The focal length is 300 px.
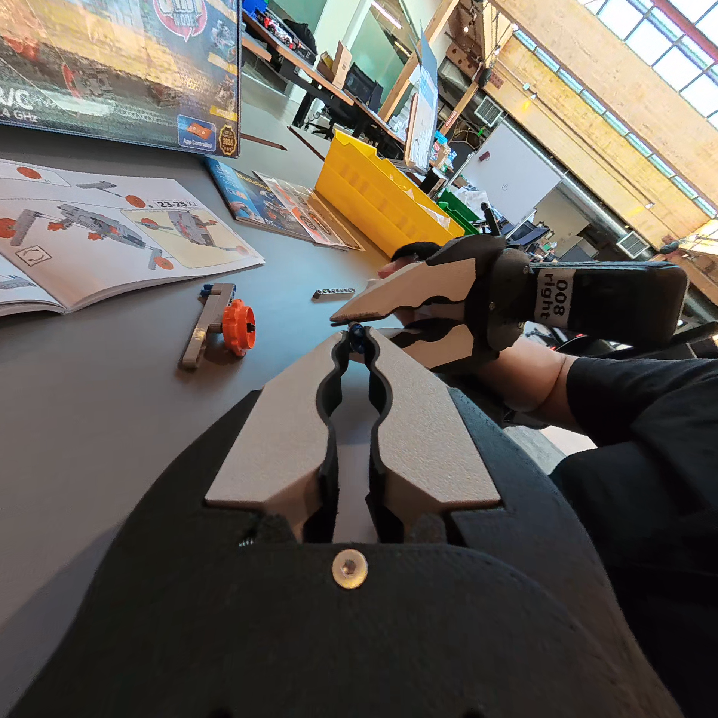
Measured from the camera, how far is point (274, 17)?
6.512 feet

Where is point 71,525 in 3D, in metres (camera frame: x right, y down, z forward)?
(-0.114, 0.066, 0.120)

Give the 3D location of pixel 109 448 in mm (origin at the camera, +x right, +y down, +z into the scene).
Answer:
(-118, 42, 143)

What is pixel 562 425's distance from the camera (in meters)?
0.40

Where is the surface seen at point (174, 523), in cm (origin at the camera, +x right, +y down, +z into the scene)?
(-3.7, 3.3, 6.1)

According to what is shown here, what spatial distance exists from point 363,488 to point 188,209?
305 millimetres

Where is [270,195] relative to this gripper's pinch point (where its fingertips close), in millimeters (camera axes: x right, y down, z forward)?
(-127, -221, 282)

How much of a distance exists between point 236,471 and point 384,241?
0.56 m

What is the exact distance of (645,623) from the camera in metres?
0.19

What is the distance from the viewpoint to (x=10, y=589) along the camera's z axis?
0.336 ft

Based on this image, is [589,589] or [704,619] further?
[704,619]

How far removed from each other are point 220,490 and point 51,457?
0.391ft

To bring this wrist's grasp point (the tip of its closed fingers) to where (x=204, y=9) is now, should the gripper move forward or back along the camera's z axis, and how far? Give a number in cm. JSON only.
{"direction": "forward", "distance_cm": 13.5}

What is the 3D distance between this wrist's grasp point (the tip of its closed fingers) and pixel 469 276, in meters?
0.09

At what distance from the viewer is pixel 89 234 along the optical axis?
0.652 ft

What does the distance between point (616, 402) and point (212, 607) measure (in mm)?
424

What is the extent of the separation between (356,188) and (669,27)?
299.67 inches

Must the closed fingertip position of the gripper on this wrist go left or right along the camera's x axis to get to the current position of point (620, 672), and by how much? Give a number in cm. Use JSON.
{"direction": "right", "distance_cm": 3.7}

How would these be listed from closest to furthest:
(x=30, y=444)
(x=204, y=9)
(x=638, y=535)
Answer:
1. (x=30, y=444)
2. (x=638, y=535)
3. (x=204, y=9)

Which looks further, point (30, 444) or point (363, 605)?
point (30, 444)

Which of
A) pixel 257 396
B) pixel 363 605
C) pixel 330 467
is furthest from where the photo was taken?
pixel 257 396

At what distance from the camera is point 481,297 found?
0.20 m

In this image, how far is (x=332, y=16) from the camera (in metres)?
4.62

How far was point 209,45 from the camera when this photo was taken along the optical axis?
0.30m

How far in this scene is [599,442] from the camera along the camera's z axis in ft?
1.18

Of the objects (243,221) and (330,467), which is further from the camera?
(243,221)

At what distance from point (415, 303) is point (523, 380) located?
11.48 inches
